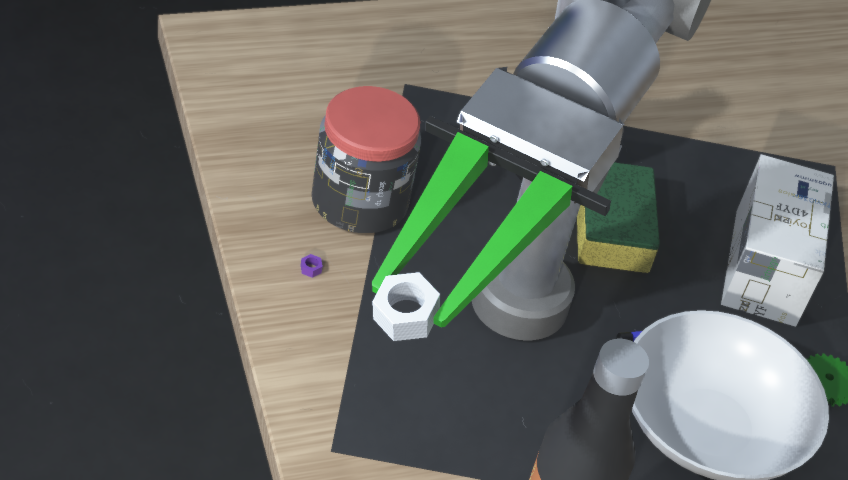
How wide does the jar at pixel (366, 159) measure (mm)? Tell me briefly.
roughly 80 mm

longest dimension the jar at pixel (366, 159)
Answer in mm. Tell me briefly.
Roughly 120 mm at its longest.

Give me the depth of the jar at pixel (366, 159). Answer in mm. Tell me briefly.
Depth: 1196 mm.

